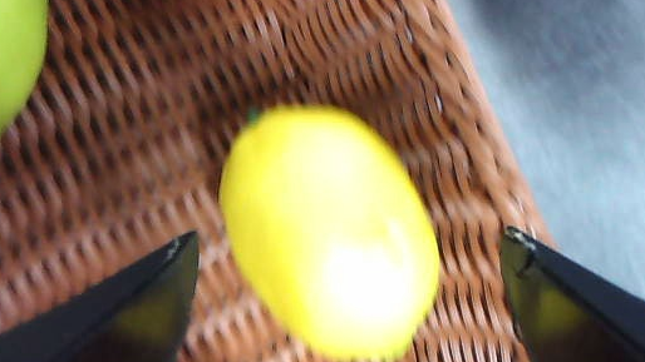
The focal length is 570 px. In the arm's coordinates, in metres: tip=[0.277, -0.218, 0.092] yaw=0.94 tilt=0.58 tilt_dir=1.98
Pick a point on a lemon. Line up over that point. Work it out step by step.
Lemon: at (331, 231)
Where the gripper would land: (328, 243)
Gap right in the image ≈ 0.000 m
Gap up in the image ≈ 0.003 m
Image right, in the arm's axes = (cos(yaw), sin(yaw)) = (cos(0.94), sin(0.94)) = (0.590, 0.808)
Image up, in the arm's axes = (-sin(yaw), cos(yaw)) = (-0.808, 0.590)
Move = gap right × image right + gap up × image up = 0.000 × (0.590, 0.808) + 0.003 × (-0.808, 0.590) = (-0.002, 0.002) m
New position = tip + move = (0.277, -0.218) + (-0.002, 0.002) = (0.275, -0.216) m
Length of the move = √((-0.002)² + 0.002²) = 0.003 m
Lined up already (within 0.02 m)? 0.003 < 0.02, so yes
